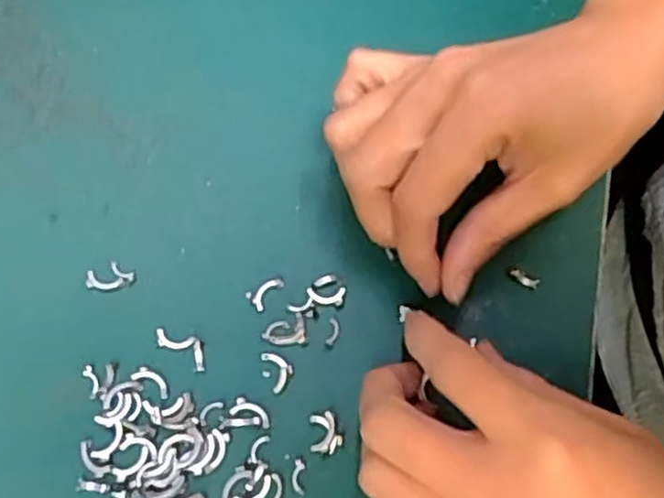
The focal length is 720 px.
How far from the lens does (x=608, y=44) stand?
231 millimetres

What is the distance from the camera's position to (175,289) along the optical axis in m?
0.270

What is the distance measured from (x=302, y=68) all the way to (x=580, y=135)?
13.2 centimetres

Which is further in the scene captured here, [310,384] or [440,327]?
[310,384]

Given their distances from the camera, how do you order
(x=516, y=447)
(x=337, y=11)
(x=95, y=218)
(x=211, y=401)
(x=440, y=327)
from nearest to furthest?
(x=516, y=447)
(x=440, y=327)
(x=211, y=401)
(x=95, y=218)
(x=337, y=11)

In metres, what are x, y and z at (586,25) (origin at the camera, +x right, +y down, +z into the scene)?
(0.085, -0.075, 0.241)

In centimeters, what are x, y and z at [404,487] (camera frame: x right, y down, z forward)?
(2.1, 6.9, 21.0)

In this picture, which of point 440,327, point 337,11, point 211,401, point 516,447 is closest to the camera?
point 516,447

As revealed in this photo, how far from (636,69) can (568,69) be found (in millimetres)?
28

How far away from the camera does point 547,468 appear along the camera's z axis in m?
0.187

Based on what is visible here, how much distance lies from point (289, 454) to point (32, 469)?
0.086 metres

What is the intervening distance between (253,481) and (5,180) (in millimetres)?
152

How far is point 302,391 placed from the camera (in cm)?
25.6

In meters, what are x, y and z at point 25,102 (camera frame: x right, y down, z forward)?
(-0.126, -0.060, 0.300)

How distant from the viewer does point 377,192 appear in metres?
0.241

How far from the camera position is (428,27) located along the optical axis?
12.79 inches

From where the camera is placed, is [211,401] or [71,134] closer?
[211,401]

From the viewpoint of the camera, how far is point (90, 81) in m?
0.304

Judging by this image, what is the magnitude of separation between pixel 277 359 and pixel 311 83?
12.2 cm

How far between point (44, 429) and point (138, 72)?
0.495ft

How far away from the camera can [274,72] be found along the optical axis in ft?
1.027

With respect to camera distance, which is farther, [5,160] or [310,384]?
[5,160]

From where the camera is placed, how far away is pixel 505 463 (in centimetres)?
19.3
